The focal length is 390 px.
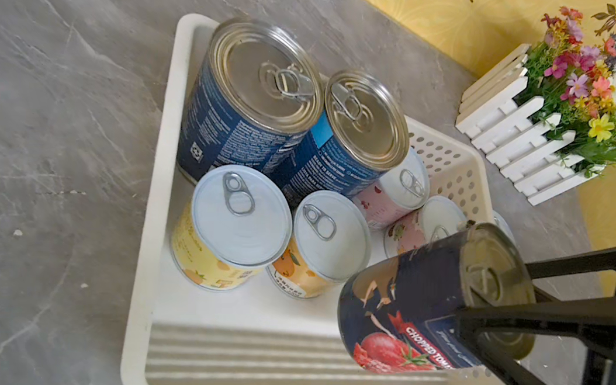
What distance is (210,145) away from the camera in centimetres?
29.9

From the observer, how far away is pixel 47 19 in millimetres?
350

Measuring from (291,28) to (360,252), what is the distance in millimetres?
289

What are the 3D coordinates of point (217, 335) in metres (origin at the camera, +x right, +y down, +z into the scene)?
(-0.070, 0.106, 0.305)

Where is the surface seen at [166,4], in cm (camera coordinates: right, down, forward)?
(-13.3, -16.5, 41.8)

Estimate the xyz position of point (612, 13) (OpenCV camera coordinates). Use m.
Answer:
(0.502, -0.274, 0.631)

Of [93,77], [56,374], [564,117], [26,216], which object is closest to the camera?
[56,374]

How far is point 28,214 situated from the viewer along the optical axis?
0.933 ft

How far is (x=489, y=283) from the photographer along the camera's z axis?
198 mm

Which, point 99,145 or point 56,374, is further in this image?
point 99,145

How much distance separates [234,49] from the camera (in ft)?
0.931

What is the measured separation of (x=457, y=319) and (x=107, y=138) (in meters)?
0.291

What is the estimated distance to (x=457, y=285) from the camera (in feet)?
0.622

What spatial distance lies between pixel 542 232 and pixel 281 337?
511 mm

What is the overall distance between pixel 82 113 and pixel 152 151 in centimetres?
5.3

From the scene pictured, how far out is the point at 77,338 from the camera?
0.265 m

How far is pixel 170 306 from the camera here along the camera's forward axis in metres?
0.299

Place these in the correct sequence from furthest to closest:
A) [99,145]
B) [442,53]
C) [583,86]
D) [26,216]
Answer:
[442,53] → [583,86] → [99,145] → [26,216]

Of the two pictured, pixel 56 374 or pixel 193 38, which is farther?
pixel 193 38

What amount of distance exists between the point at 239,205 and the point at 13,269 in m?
0.146

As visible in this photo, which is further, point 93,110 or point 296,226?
point 93,110

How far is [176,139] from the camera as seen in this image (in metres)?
0.266

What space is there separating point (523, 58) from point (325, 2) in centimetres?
27.9
